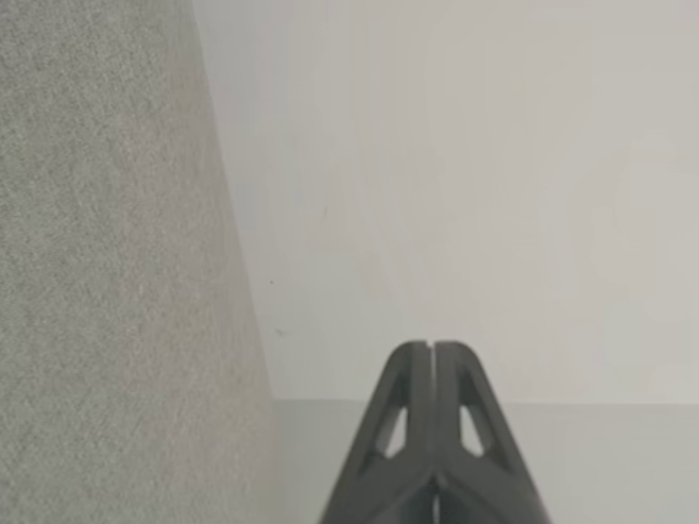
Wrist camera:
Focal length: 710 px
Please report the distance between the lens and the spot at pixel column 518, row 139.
54.3cm.
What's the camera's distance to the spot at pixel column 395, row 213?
59.6cm.
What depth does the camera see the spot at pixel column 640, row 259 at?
58.4cm.
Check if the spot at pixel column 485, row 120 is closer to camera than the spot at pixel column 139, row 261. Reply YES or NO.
NO.
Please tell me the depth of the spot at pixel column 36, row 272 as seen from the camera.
22.5cm.
